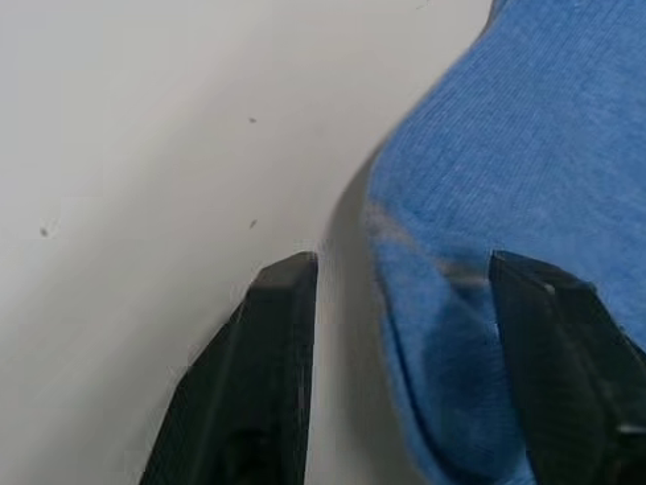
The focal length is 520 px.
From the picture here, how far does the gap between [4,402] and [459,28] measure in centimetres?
15.0

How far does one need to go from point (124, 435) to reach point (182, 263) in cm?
3.6

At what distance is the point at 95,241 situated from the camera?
0.118 metres

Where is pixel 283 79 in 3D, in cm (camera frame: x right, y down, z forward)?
(-1.1, -4.4, 14.1)

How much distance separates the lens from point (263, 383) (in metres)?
0.065

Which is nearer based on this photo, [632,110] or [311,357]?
[311,357]

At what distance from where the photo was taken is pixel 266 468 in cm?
6.3

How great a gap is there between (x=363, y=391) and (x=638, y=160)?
0.090m

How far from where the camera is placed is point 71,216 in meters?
0.119

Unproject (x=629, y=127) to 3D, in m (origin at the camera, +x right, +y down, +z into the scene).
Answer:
(0.079, -0.030, 0.129)

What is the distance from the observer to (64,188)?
0.122 meters

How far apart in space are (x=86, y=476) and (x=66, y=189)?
0.061 meters

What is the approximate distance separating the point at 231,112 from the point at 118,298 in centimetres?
5.4

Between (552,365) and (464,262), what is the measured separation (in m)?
0.037

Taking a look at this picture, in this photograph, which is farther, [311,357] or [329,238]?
[329,238]

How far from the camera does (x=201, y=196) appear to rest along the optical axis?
0.410 ft

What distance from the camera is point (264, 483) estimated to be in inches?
2.50

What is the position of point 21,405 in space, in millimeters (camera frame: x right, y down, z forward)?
(-56, 30, 103)

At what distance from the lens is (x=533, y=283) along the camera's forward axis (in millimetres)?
78

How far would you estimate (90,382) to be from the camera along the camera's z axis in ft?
0.348

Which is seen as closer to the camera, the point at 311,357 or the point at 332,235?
the point at 311,357
